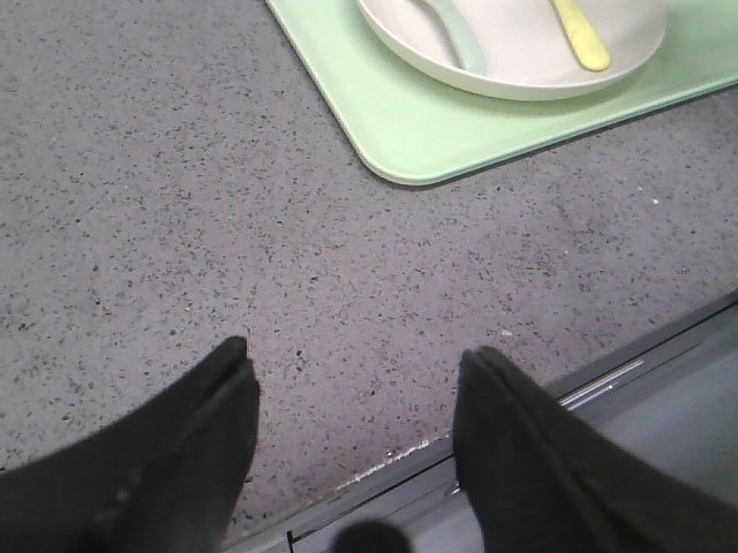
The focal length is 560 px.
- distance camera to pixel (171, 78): 14 in
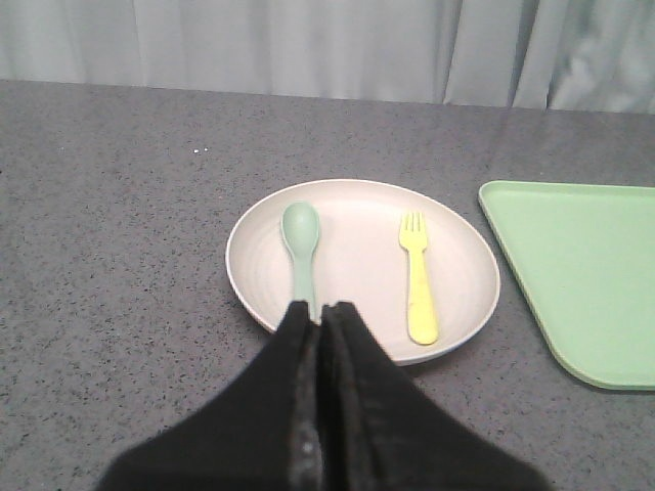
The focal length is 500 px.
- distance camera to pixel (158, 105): 27 in
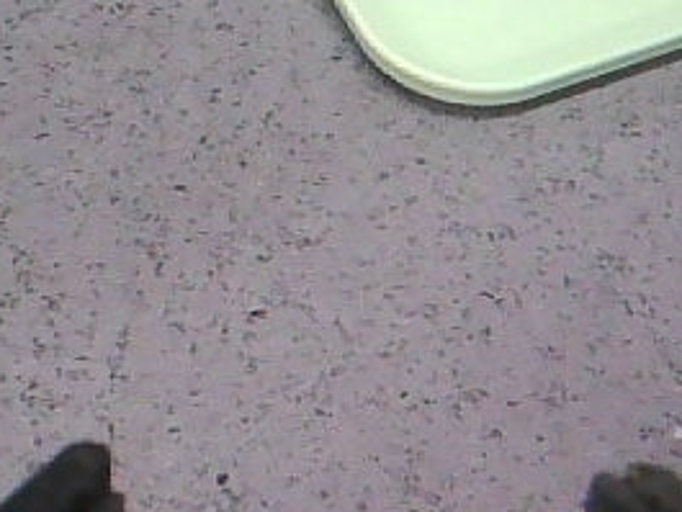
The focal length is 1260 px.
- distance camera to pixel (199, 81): 13 in
